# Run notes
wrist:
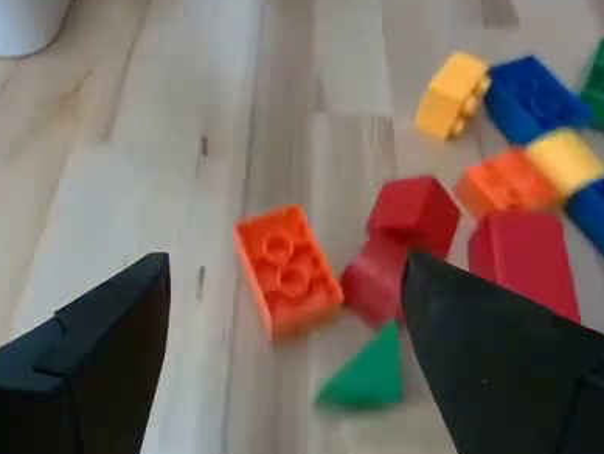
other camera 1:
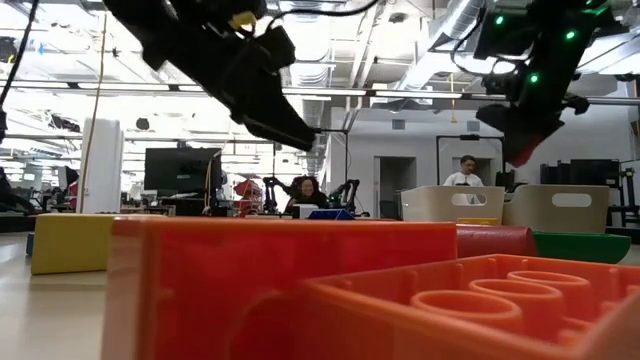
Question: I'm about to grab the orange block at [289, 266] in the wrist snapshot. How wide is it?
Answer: 33 mm

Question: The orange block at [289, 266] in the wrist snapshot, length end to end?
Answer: 51 mm

